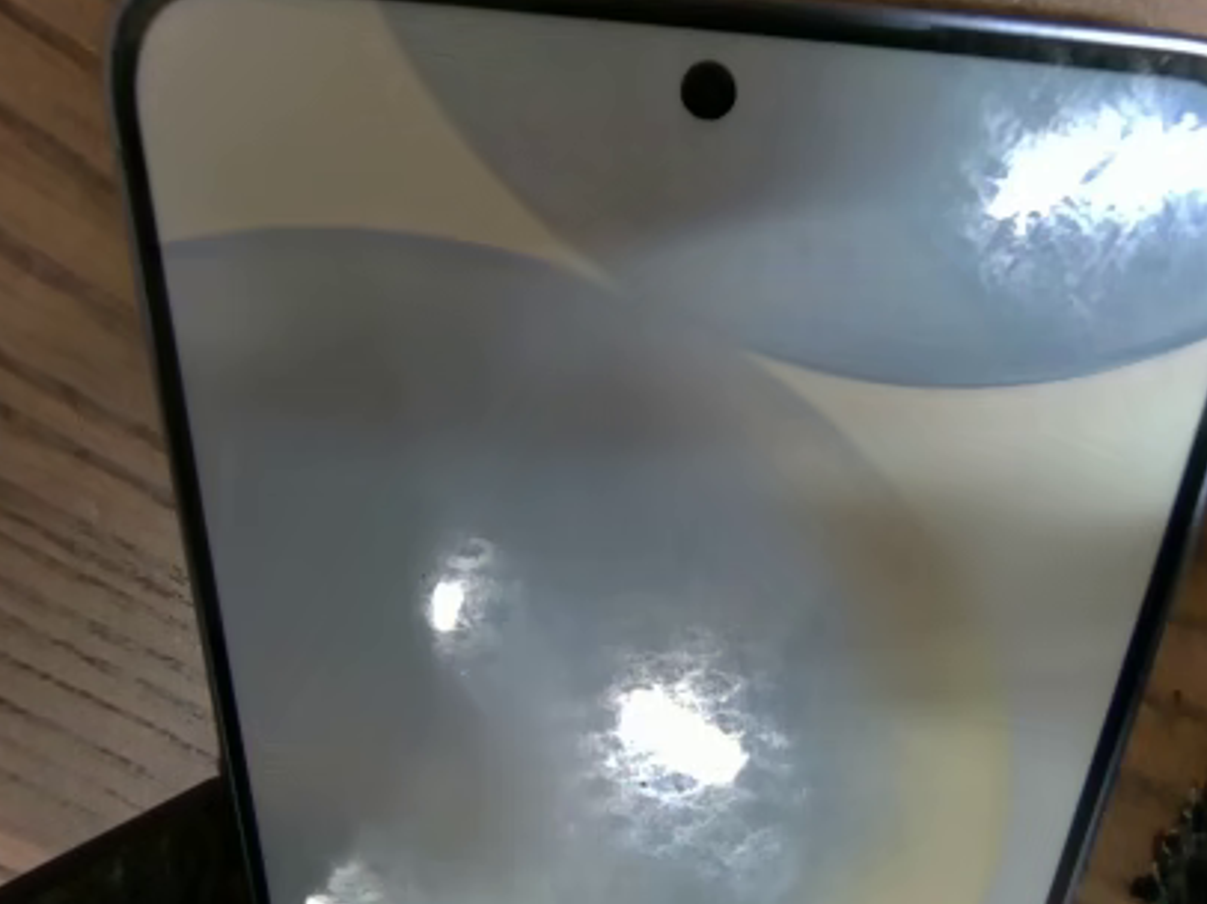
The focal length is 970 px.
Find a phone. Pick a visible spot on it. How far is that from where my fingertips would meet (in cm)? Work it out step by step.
Where the fingertips would meet: at (733, 834), depth ≈ 9.5 cm
Phone: at (679, 495), depth ≈ 7.5 cm
Ahead = object depth − fingertip depth = 7.5 − 9.5 = -2.0 cm
Right of the fingertips ≈ -0.4 cm
Down from the fingertips ≈ -3.4 cm
Straight-line distance = √(ahead² + right² + down²) = √((-2.0)² + (-0.4)² + (-3.4)²) = 4.0 cm
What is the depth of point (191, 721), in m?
0.09
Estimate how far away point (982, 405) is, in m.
0.07
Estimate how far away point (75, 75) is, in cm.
6.6
